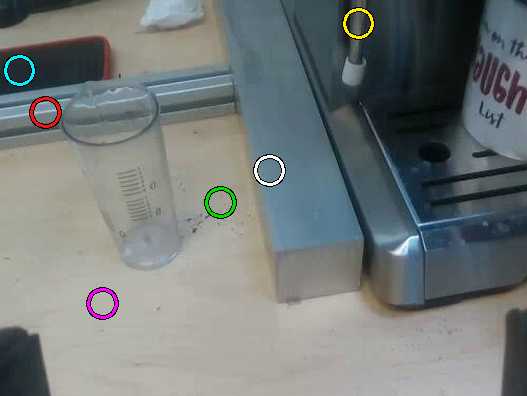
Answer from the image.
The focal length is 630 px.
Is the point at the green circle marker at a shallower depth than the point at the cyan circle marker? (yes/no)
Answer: yes
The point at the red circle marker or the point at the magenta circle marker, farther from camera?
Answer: the point at the red circle marker
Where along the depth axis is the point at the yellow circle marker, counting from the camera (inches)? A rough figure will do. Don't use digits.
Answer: fifteen inches
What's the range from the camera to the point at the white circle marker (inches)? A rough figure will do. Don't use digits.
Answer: fifteen inches
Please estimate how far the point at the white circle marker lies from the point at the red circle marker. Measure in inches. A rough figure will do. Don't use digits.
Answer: seven inches
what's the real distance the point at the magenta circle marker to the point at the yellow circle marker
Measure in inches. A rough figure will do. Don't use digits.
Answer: nine inches
